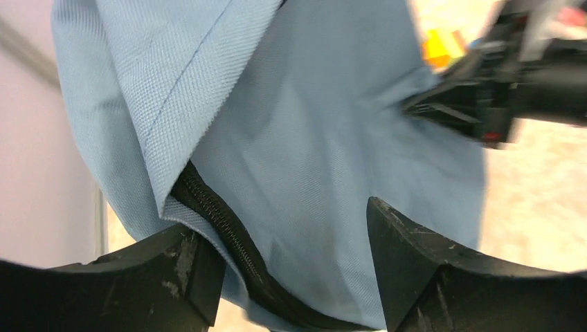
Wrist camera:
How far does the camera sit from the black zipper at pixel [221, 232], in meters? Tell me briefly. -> The camera sees the black zipper at pixel [221, 232] at a depth of 0.107 m.
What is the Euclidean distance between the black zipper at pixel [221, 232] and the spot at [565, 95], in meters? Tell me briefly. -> distance from the black zipper at pixel [221, 232] to the spot at [565, 95] is roughly 0.225 m
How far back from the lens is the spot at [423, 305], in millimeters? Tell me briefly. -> Along the camera's viewing axis, the spot at [423, 305] is 78 mm out.
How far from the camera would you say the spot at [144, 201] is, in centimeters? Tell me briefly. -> The camera is separated from the spot at [144, 201] by 11.5 cm.
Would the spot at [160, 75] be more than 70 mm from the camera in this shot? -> Yep
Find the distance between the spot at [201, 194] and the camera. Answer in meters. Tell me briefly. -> Looking through the camera, the spot at [201, 194] is about 0.106 m away.
